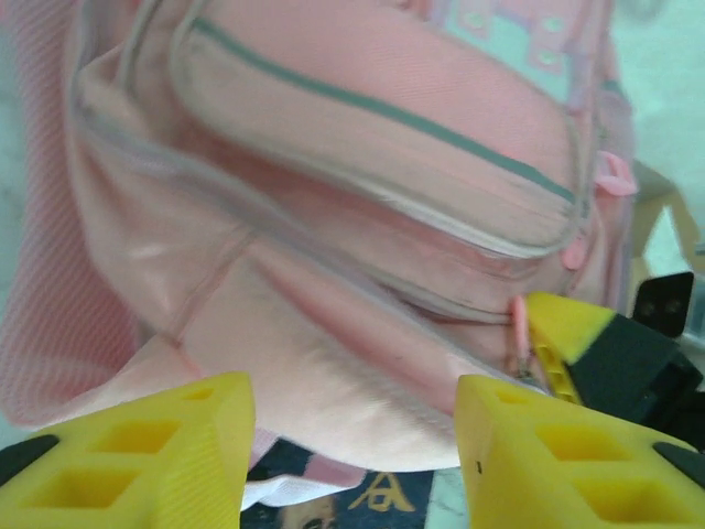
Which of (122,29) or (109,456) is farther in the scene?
(122,29)

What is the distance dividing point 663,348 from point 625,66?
422 millimetres

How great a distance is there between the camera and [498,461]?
69 millimetres

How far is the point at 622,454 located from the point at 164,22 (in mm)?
237

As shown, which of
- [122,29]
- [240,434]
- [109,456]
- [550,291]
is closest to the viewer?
[109,456]

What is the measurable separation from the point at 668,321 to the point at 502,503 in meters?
0.219

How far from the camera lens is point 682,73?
1.550 feet

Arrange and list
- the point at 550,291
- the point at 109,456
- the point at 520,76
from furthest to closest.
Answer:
the point at 520,76
the point at 550,291
the point at 109,456

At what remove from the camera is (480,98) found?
0.807 feet

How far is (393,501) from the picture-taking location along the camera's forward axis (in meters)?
0.288

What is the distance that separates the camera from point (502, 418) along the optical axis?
0.234ft

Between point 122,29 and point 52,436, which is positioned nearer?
point 52,436

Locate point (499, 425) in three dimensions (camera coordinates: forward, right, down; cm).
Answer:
(7.0, 2.4, 2.7)

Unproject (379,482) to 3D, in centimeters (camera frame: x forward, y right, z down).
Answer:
(28.5, 1.9, 14.6)

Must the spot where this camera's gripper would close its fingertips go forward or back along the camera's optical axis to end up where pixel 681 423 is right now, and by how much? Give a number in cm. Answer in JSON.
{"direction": "forward", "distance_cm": 9.4}

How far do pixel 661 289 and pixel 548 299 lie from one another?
9.3 cm

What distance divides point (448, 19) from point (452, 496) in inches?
13.82

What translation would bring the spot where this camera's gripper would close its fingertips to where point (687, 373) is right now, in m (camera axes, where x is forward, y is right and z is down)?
(0.099, 0.152, 0.021)

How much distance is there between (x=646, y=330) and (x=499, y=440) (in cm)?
16.6

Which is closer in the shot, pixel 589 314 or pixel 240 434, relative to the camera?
pixel 240 434

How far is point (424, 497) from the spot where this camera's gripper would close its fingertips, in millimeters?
251

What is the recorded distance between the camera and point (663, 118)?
0.531 m

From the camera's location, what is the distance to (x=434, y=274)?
20.6 centimetres

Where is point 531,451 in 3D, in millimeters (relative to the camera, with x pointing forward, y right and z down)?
(62, 26, 28)

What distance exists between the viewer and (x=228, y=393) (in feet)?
0.260

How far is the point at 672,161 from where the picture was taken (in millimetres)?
592

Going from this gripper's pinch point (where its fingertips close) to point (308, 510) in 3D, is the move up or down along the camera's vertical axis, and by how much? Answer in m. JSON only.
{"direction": "down", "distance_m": 0.119}
